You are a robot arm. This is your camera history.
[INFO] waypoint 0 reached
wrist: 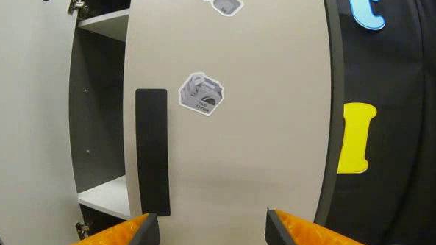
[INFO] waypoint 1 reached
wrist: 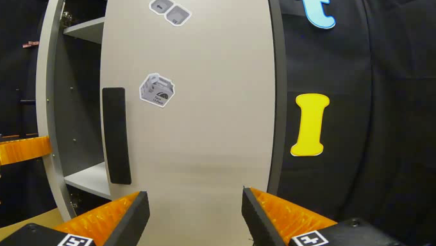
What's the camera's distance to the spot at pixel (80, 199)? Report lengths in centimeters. 47.0 cm
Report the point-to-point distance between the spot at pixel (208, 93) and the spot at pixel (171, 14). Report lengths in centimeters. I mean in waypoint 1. 14.1 cm
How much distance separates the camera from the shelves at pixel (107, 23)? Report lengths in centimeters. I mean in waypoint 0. 42.3 cm
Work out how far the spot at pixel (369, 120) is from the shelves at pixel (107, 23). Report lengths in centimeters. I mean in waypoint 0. 92.5 cm
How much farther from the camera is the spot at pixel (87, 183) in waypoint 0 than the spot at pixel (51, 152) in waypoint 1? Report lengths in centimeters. 12.4 cm
